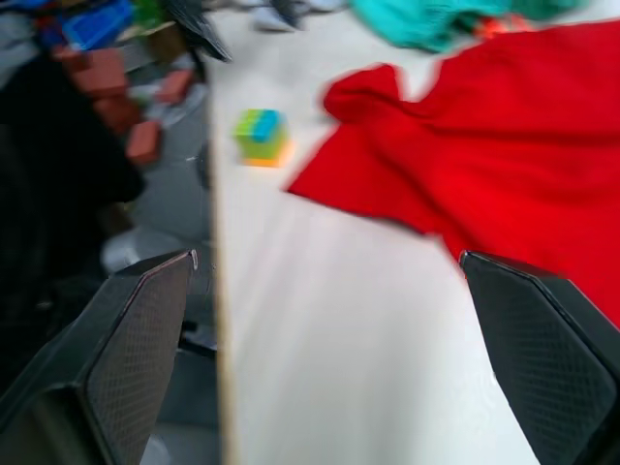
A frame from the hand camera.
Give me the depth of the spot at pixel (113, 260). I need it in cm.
around 48.1 cm

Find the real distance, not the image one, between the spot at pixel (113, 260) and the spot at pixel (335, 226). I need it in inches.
around 13.4 in

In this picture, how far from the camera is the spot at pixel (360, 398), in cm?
around 20.0 cm

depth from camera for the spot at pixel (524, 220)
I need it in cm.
around 23.7 cm

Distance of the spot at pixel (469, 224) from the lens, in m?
around 0.240 m

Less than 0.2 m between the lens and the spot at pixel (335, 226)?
no

